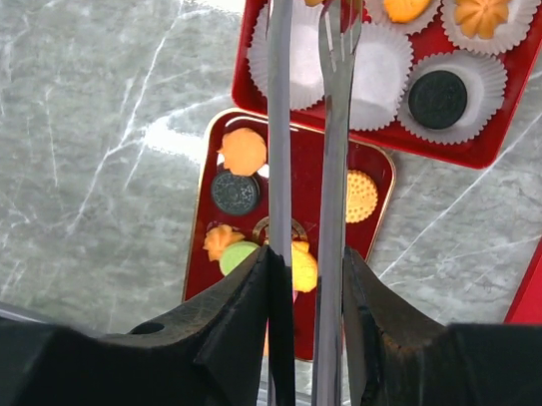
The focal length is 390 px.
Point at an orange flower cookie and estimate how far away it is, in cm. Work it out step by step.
Location: (482, 10)
Edge pixels: (455, 0), (508, 13)
Size in the image = √((508 − 455)² + (13 − 0)²) = 55 px
Actual size ≈ 4.1 cm
Depth = focal length × actual size / size in the image = 390 × 4.1 / 55 = 29.1 cm
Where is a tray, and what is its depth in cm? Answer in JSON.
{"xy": [368, 160], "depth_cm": 34.4}
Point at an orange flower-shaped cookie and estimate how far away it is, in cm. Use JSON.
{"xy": [223, 235], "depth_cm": 38.3}
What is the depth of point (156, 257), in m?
0.411
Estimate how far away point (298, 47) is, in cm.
31.6
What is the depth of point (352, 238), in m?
0.373
